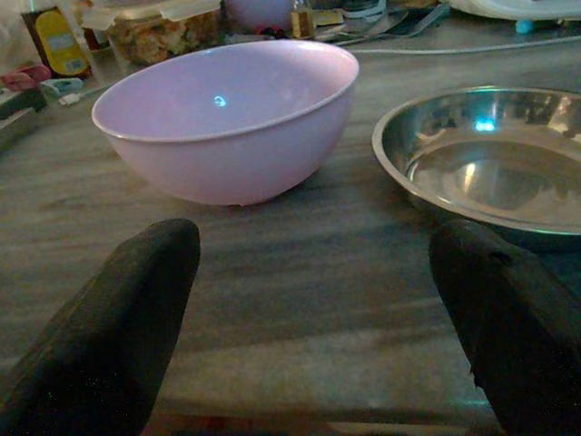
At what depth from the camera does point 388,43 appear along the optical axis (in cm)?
41.7

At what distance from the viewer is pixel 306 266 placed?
174 mm

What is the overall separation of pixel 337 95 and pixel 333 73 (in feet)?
0.181

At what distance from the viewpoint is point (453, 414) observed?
122 mm

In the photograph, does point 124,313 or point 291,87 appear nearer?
point 124,313

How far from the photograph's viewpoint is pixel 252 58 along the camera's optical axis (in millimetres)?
254

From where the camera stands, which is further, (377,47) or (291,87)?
(377,47)

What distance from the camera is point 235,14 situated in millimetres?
514

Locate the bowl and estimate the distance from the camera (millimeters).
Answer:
(227, 117), 257 millimeters

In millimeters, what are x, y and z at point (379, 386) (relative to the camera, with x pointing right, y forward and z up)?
(30, 129, -57)

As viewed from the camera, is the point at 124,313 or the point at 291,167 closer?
the point at 124,313

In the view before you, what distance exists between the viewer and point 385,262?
170 mm

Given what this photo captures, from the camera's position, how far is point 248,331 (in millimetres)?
152

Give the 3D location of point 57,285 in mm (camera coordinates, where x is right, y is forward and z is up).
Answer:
(-121, 188, -32)

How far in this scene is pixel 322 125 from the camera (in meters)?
0.173

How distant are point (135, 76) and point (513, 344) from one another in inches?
9.62

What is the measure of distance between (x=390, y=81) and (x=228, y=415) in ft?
0.990

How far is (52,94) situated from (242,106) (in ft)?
0.995
